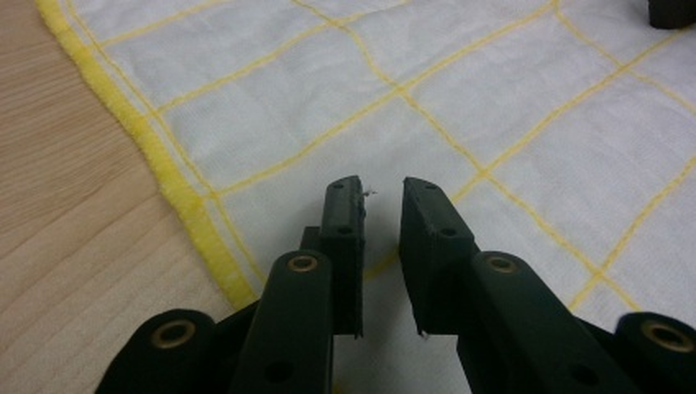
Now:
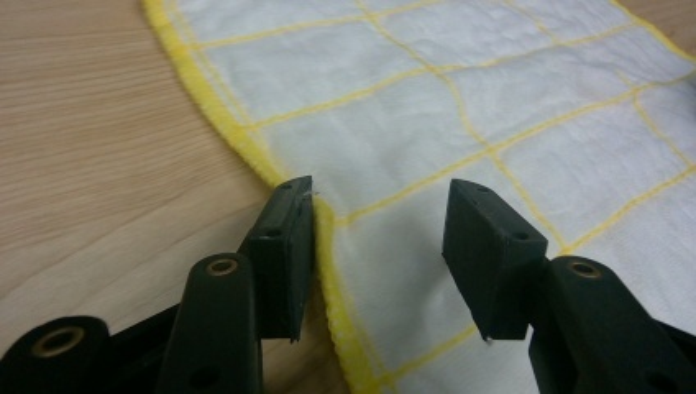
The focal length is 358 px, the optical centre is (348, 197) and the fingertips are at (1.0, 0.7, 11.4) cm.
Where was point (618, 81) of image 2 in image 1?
out of view
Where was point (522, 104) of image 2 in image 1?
[434, 37]
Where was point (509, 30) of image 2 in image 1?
out of view
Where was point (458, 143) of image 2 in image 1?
[365, 89]
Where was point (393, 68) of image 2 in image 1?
[295, 29]
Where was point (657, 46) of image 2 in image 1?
out of view
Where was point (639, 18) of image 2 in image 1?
out of view
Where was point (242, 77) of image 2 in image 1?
[143, 67]
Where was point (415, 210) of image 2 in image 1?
[320, 164]
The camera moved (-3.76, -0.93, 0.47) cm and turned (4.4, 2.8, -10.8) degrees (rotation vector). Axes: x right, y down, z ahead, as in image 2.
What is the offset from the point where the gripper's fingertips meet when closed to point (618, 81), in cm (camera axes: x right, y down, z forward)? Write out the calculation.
In image 1: out of view, so can't triangulate
Depth by eye ≈ 18.9 cm
Right of the camera ≈ 14.4 cm
Down from the camera ≈ -6.2 cm
Offset = (right, down, depth) - fingertips = (14.4, -6.2, 18.9) - (1.0, 0.7, 11.4) = (13.4, -6.9, 7.5) cm
Between the fingers? no
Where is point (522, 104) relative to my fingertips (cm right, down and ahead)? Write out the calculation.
In image 1: (434, 37)
Lens distortion: small
Without the rotation = (434, 37) rotated by (-4.4, -2.8, 10.8) degrees = (438, 87)
Parallax in x = 438 - 522 = -84 px
Pixels from centre = 438 - 348 = 90 px
Depth = (focal length · move right - pixels from centre · move ahead) / parallax = (358 · (-3.76) - 90 · 0.47) / (-84) = (-1346.08 - 42.3) / (-84) = -1388.38 / (-84) = 16.5 cm
Right of the camera = (x - centre x) · depth / focal length = (522 - 348) · 16.5 / 358 = 8.0 cm
Down from the camera = (y - centre y) · depth / focal length = (104 - 197) · 16.5 / 358 = -4.3 cm
Offset = (right, down, depth) - fingertips = (8.0, -4.3, 16.5) - (1.0, 0.7, 11.4) = (7.0, -5.0, 5.1) cm
Between the fingers? no
